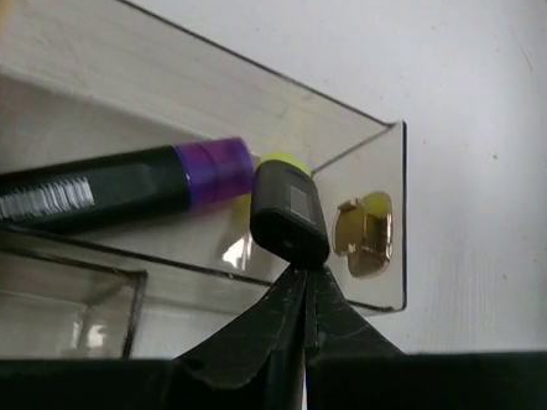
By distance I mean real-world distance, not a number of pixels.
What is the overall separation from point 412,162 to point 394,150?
86 mm

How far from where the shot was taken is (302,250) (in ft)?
0.442

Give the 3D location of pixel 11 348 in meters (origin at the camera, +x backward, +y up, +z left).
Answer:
(-0.167, -0.047, 0.086)

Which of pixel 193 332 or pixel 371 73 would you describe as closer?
pixel 193 332

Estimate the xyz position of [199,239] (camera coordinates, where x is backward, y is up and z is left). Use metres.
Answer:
(-0.210, -0.015, 0.031)

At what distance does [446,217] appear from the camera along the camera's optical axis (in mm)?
293

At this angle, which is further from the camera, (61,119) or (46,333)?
(61,119)

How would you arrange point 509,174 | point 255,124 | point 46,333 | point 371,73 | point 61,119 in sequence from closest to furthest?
point 46,333, point 61,119, point 255,124, point 371,73, point 509,174

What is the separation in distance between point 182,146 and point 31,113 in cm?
5.6

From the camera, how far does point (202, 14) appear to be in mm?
245

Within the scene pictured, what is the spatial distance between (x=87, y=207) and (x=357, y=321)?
0.368 feet

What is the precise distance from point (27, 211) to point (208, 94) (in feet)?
0.333

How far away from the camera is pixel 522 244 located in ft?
1.073

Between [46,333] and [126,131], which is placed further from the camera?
[126,131]

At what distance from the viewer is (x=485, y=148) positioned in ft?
1.102

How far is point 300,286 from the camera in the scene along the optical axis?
0.394 feet

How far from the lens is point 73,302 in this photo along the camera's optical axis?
18.0 centimetres

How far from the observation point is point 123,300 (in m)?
0.188

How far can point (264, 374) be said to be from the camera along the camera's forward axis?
0.070m

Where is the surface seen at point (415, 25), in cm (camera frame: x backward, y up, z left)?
(-33.3, 12.5, -9.9)

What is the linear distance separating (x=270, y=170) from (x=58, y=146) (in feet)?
0.289

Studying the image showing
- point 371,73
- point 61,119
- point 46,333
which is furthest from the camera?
point 371,73

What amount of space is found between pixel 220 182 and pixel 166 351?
0.226 ft
